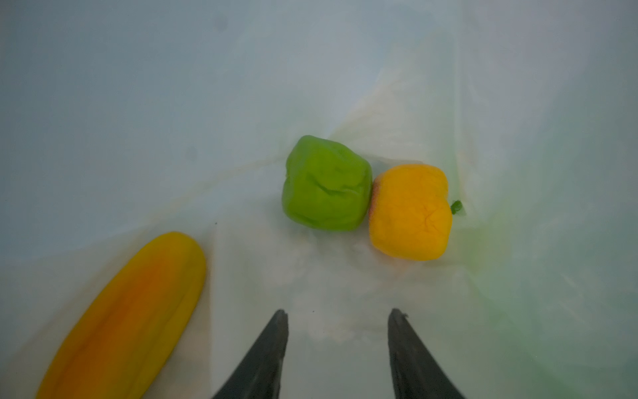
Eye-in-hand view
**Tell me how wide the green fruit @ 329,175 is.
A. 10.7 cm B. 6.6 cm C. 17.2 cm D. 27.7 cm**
B. 6.6 cm

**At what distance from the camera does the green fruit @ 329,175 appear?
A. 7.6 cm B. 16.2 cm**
B. 16.2 cm

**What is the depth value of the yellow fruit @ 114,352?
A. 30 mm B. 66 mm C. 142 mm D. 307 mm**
C. 142 mm

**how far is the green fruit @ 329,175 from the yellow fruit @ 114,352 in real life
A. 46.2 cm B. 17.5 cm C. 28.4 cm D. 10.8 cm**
B. 17.5 cm

